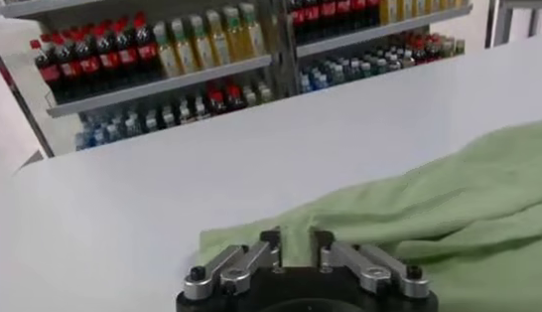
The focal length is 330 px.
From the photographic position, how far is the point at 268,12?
4.048ft

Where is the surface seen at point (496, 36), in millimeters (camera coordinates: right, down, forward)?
(966, -511, 1361)

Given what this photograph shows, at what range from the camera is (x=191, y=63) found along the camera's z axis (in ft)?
4.246

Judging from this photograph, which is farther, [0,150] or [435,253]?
[0,150]

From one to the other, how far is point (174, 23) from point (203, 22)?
11.7 centimetres

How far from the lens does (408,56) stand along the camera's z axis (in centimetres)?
148.7

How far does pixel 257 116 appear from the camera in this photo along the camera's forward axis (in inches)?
22.44

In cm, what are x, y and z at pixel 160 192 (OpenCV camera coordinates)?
(-13.9, 4.5, 41.1)

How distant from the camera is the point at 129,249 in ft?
1.076

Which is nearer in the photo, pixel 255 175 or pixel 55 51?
pixel 255 175

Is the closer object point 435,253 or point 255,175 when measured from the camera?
point 435,253

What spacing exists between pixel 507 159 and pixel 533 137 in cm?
5.5

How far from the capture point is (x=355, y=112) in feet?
1.709

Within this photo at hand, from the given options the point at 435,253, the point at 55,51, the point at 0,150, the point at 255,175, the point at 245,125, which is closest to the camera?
the point at 435,253

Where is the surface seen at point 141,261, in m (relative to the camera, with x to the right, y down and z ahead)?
(-0.123, 0.100, 0.311)

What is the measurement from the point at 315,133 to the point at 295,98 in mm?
145

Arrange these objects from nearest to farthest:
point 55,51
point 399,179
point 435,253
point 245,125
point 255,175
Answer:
point 435,253 → point 399,179 → point 255,175 → point 245,125 → point 55,51

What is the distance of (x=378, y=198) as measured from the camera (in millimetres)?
312

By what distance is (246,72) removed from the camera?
1.558 m

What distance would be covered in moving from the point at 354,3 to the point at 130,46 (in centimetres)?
91.5

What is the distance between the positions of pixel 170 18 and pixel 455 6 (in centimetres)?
127.9

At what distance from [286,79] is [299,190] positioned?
1035 millimetres

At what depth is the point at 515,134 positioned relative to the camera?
1.223 feet
